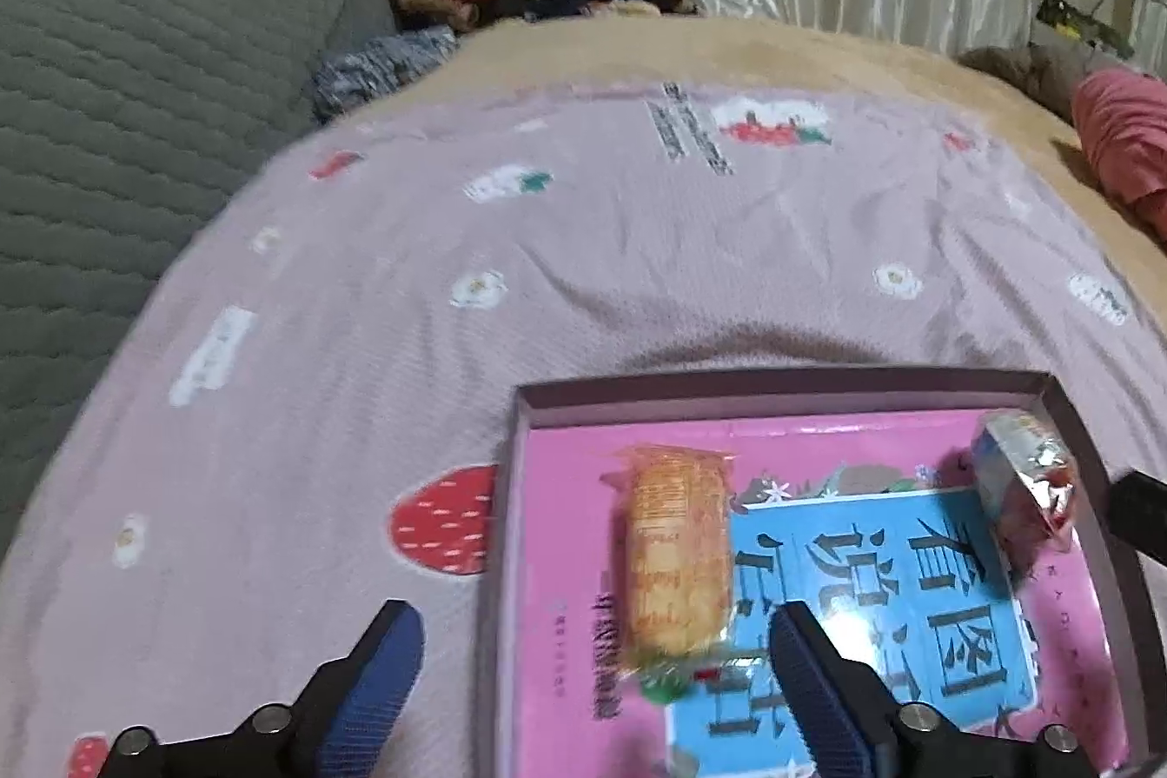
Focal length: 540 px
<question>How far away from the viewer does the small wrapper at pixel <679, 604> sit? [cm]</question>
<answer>18.5 centimeters</answer>
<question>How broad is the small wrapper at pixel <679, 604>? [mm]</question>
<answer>39 millimeters</answer>
